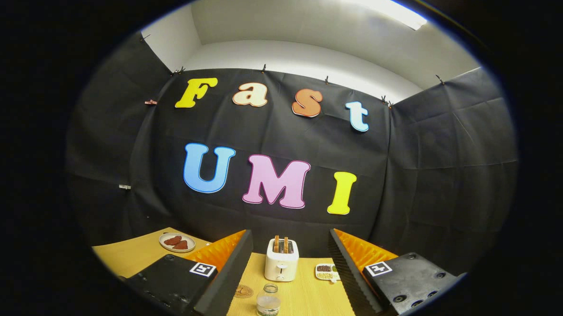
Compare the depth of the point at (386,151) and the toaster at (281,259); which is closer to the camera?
the toaster at (281,259)
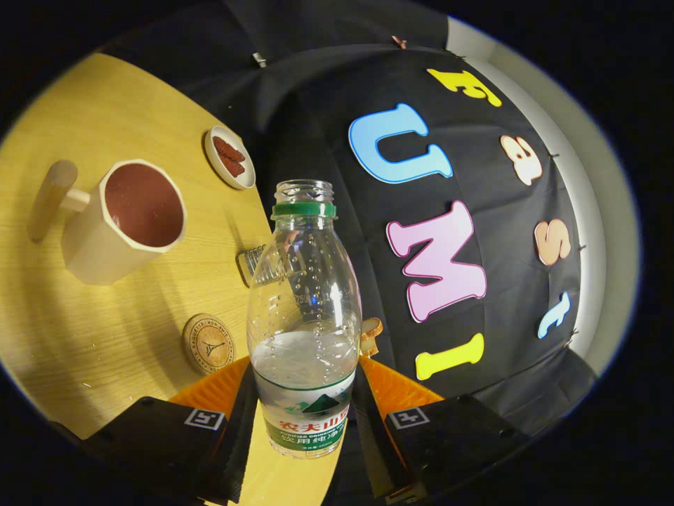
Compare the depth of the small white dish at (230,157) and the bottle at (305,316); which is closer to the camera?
the bottle
